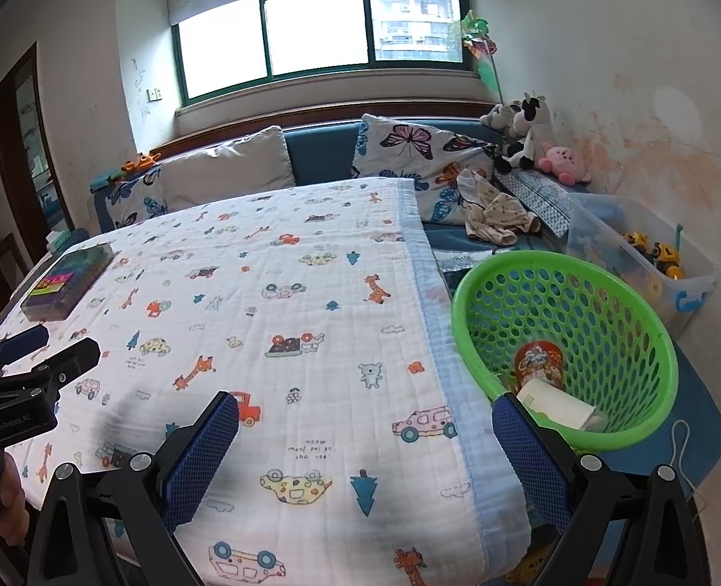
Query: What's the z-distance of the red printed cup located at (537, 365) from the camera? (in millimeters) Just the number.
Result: 362
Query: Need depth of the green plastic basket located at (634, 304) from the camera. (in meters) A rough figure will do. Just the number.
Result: 0.28
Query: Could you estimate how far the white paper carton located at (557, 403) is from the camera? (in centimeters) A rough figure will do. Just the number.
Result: 26
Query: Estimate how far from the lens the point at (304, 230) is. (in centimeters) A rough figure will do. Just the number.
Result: 48
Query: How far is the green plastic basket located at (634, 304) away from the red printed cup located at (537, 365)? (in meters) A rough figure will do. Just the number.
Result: 0.16
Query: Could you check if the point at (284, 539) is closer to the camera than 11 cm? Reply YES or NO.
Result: NO.
